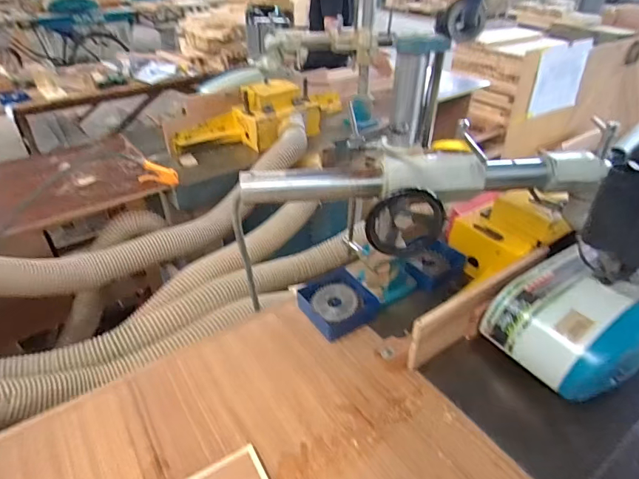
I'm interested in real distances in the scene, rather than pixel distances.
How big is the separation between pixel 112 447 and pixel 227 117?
4.928 feet

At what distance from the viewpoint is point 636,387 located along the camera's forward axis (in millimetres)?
820

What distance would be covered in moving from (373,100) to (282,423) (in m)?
1.724

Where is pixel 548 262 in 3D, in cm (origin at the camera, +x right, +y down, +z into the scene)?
(54.4, 5.5, 98.2)

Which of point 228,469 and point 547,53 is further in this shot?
point 547,53

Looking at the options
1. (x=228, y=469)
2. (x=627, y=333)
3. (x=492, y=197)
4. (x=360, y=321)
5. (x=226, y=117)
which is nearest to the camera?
(x=228, y=469)

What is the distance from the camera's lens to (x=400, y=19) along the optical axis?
1.905 m

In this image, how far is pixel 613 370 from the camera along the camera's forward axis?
823 millimetres

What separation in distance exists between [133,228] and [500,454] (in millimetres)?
1412

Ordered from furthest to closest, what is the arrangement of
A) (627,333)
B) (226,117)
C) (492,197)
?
1. (226,117)
2. (492,197)
3. (627,333)

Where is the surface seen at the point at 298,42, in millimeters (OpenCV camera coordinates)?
(-101, -944, 1978)

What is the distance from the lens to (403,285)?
110.2 centimetres

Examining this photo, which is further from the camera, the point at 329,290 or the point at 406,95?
the point at 329,290

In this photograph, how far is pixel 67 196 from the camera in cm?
156.0

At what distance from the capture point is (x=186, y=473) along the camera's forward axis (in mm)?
725

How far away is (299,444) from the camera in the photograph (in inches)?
30.45

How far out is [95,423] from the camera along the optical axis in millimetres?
802

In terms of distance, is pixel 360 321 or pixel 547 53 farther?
pixel 547 53

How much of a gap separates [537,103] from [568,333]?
35.95 inches

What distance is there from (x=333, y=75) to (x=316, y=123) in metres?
0.370

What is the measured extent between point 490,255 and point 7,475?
1147mm

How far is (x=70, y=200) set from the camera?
1.544 meters

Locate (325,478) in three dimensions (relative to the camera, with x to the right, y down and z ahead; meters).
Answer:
(0.011, 0.418, 0.721)
